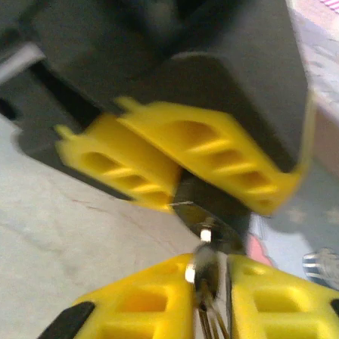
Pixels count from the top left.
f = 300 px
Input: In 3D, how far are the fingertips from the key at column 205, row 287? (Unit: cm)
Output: approx. 1.5 cm
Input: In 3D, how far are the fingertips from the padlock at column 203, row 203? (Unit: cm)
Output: approx. 3.1 cm
